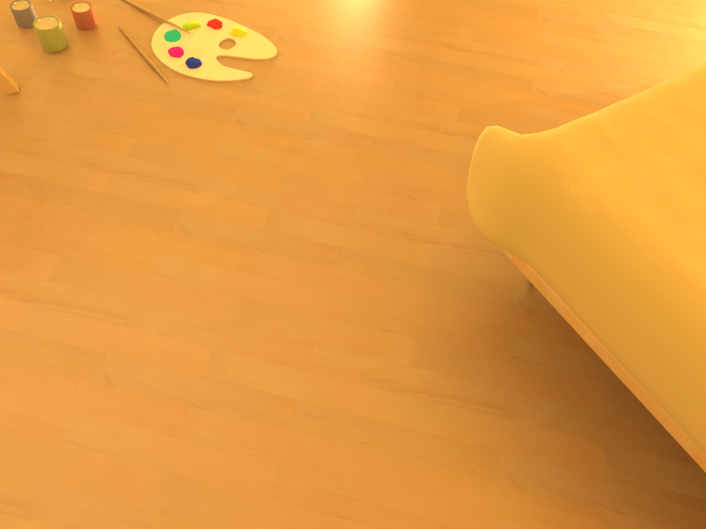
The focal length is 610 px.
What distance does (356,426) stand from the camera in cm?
118

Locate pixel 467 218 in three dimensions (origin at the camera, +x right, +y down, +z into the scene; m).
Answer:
(0.28, -0.11, 1.51)

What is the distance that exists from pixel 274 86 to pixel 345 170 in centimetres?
38

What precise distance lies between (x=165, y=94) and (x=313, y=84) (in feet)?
1.36

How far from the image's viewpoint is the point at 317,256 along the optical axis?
1407 millimetres

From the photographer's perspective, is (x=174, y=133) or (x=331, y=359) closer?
(x=331, y=359)

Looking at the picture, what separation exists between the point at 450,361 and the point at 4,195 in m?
1.10

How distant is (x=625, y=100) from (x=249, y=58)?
1.09 m

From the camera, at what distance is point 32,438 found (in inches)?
44.2

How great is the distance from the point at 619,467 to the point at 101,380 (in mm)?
1014

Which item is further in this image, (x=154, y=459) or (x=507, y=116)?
(x=507, y=116)

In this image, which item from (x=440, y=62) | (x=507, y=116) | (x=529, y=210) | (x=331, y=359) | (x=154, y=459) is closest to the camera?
(x=529, y=210)

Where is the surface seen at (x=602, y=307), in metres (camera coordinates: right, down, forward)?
(0.40, 0.07, 0.98)

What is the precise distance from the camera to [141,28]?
6.09ft

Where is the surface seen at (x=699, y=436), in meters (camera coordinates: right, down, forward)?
(0.51, 0.25, 0.90)

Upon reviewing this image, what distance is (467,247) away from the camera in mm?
1453

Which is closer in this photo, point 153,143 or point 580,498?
point 580,498

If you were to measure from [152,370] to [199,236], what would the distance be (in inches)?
13.5

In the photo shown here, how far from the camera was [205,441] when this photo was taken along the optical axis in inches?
44.9

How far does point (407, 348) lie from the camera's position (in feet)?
4.21

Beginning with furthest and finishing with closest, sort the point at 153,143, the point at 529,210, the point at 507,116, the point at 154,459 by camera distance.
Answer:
the point at 507,116 > the point at 153,143 > the point at 154,459 > the point at 529,210

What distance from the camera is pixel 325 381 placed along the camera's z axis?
123cm

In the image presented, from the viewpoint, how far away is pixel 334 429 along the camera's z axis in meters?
1.17
